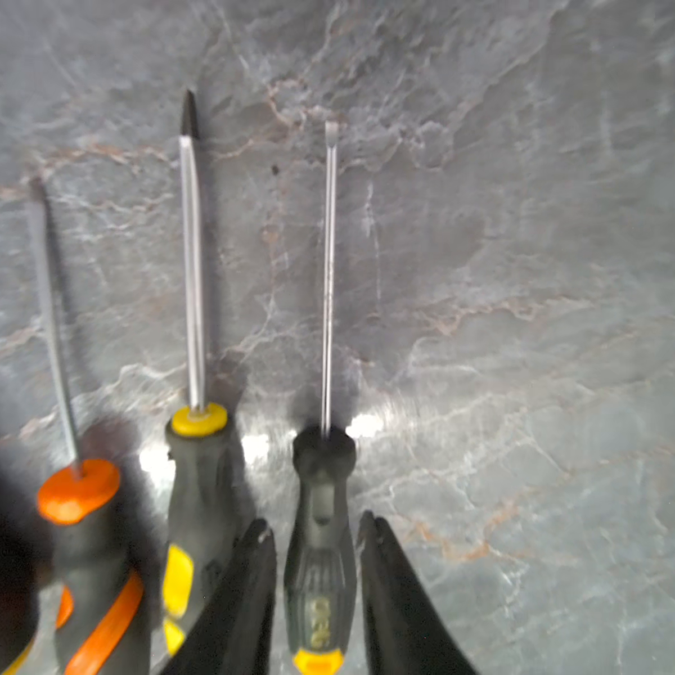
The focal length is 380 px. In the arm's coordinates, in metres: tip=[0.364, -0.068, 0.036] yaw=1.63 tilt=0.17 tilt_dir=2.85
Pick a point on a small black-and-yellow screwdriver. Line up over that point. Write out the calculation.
Small black-and-yellow screwdriver: at (318, 561)
Spot straight below the gripper: (313, 514)
Error right in the image ≈ 0.002 m
Error up in the image ≈ -0.014 m
Image right, in the arm's axes = (cos(yaw), sin(yaw)) = (cos(1.63), sin(1.63)) = (-0.059, 0.998)
Image up, in the arm's axes = (-sin(yaw), cos(yaw)) = (-0.998, -0.059)
Move = error right × image right + error up × image up = 0.002 × (-0.059, 0.998) + (-0.014) × (-0.998, -0.059) = (0.014, 0.003) m
New position = tip + move = (0.364, -0.068) + (0.014, 0.003) = (0.378, -0.065) m
Length of the move = √(0.014² + 0.003²) = 0.014 m
Lined up before moving (within 0.02 m)? 0.014 < 0.02, so yes
